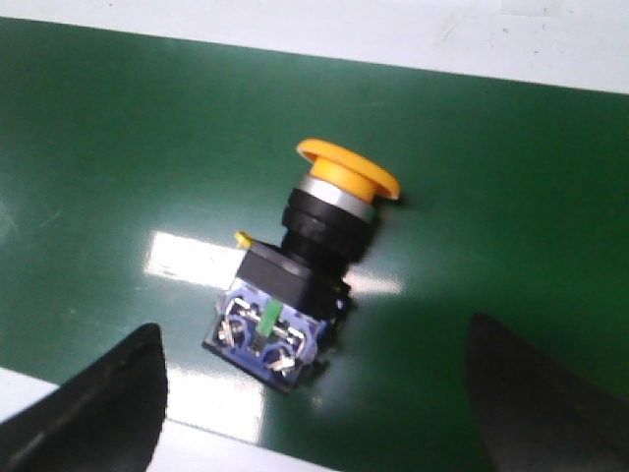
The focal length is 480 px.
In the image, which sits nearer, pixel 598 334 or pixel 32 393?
pixel 598 334

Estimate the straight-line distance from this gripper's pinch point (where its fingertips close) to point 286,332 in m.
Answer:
0.037

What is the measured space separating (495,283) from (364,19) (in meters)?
0.170

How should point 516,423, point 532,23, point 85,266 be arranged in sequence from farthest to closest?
point 532,23 → point 85,266 → point 516,423

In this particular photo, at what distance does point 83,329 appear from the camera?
198 millimetres

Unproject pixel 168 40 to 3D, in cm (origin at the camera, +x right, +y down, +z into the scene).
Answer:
(-6.3, -8.2, 21.6)

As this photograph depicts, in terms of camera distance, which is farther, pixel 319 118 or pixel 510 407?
pixel 319 118

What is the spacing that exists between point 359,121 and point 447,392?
107 millimetres

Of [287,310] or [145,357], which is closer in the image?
[145,357]

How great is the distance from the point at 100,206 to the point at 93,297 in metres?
0.038

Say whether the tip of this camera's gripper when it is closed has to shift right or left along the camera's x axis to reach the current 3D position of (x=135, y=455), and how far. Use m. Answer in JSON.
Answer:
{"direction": "left", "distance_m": 0.038}

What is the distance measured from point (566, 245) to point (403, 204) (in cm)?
5.8

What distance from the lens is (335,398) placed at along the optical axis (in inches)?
6.93

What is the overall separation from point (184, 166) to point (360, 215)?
0.279 ft

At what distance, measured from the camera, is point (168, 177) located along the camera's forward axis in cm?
20.4

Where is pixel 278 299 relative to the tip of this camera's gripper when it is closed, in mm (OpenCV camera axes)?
(-13, -8, 36)

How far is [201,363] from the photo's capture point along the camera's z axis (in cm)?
18.7

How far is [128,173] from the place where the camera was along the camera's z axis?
0.208 m

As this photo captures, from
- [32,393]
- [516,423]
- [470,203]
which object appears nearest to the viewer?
[516,423]

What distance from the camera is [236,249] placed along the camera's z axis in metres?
0.193

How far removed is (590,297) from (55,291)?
0.674 ft

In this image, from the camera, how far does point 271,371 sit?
15.1 cm

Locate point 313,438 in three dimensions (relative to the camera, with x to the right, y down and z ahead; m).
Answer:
(0.001, 0.077, 0.175)

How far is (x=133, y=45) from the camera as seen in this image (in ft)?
0.718

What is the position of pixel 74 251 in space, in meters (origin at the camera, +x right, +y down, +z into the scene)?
(-0.100, 0.011, 0.205)

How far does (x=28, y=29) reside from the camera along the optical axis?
0.229 m

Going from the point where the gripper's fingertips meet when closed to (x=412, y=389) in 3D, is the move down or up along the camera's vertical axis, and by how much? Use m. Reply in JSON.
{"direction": "down", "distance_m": 0.026}
